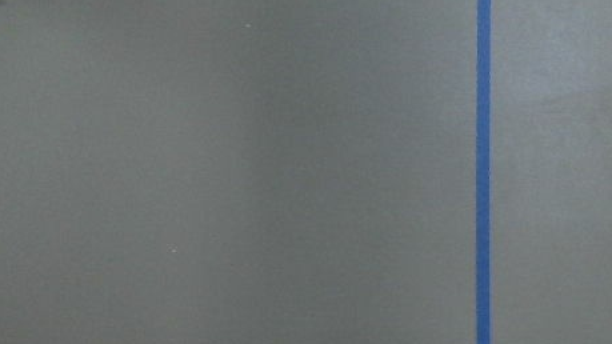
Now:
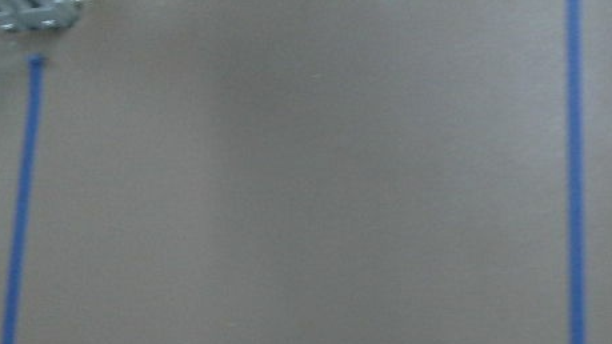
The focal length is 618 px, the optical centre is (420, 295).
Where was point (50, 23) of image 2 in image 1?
out of view
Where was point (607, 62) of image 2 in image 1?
[518, 25]
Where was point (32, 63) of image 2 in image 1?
out of view
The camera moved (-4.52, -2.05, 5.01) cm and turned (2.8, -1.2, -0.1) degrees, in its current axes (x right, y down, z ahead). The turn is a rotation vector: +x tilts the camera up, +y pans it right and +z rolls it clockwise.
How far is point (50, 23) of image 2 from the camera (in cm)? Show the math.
Same point in image 1: out of view, so can't triangulate
Estimated depth ≈ 47.8 cm
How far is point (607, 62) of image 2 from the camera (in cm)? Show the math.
Same point in image 1: (518, 25)
Lens distortion: small
Without the rotation = (518, 25) rotated by (-2.8, 1.2, 0.1) degrees = (530, 60)
Parallax in x = 530 - 607 = -77 px
Pixels from centre = 530 - 420 = 110 px
Depth = (focal length × move right - pixels from centre × move ahead) / parallax = (618 × (-4.52) - 110 × 5.01) / (-77) = (-2793.36 - 551.1) / (-77) = -3344.46 / (-77) = 43.4 cm
